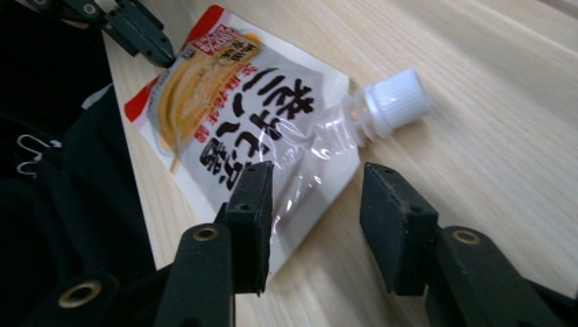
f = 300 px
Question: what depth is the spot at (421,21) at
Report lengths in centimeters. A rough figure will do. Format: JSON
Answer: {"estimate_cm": 13}

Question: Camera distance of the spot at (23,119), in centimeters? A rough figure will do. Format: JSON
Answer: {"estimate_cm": 37}

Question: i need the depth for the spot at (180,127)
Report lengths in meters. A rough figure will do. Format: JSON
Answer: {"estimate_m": 0.15}

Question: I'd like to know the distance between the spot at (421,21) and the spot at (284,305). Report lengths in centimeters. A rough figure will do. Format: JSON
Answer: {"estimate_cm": 13}

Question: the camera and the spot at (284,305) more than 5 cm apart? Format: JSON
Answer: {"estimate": true}

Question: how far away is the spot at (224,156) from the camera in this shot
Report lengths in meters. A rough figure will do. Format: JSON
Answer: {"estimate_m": 0.13}

